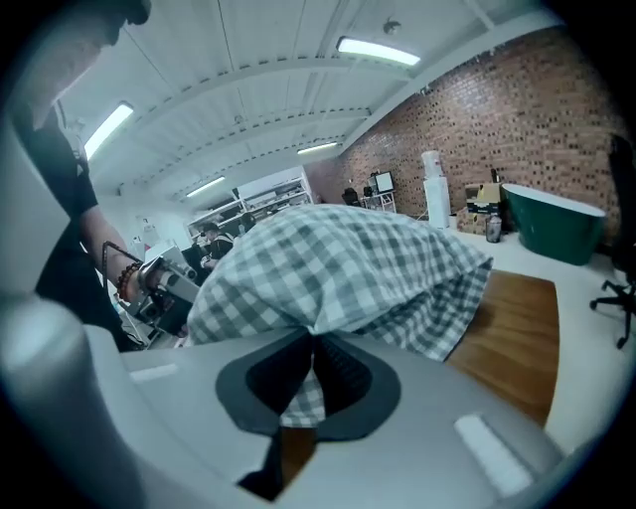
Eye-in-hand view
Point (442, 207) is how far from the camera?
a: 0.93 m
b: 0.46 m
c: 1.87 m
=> c
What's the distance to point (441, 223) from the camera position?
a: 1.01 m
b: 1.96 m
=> b
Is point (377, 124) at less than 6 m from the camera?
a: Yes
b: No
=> a
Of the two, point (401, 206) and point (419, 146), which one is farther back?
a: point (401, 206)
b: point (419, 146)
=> a
